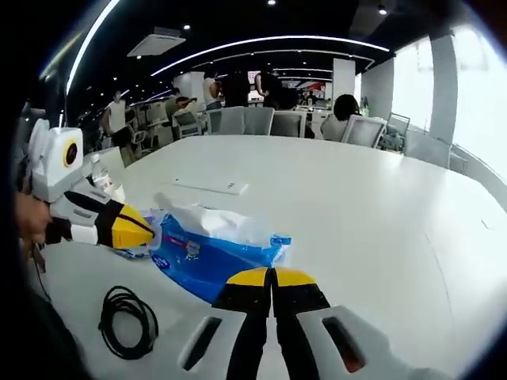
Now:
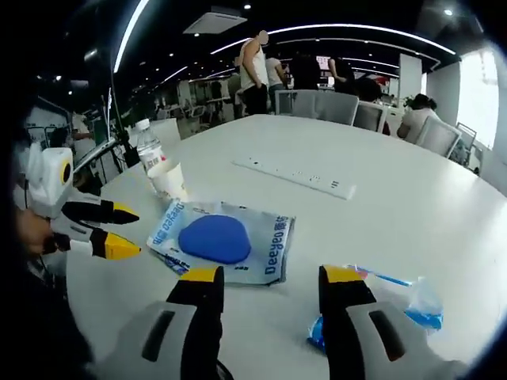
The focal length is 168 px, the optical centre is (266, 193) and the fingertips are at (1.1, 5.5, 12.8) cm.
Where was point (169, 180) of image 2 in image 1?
[116, 196]
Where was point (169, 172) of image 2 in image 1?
[116, 191]
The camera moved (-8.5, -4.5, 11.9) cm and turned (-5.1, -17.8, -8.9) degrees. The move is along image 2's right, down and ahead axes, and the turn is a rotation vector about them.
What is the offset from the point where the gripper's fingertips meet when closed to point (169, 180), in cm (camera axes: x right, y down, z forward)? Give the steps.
Same point in image 1: (116, 196)
Lens distortion: too large to triangulate
Depth by eye ≈ 26.1 cm
Right of the camera ≈ -17.0 cm
Down from the camera ≈ -2.3 cm
From the fingertips = (right, down, depth) - fingertips = (-17.0, -2.3, 26.1) - (1.1, 5.5, 12.8) = (-18.1, -7.8, 13.3) cm
If I closed now, would that point be between the fingertips? no
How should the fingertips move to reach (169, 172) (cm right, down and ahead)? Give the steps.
Same point in image 1: (116, 191)
Lens distortion: too large to triangulate
Depth by eye ≈ 25.5 cm
Right of the camera ≈ -16.7 cm
Down from the camera ≈ -3.6 cm
From the fingertips = (right, down, depth) - fingertips = (-16.7, -3.6, 25.5) - (1.1, 5.5, 12.8) = (-17.8, -9.1, 12.7) cm
If I closed now, would that point be between the fingertips? no
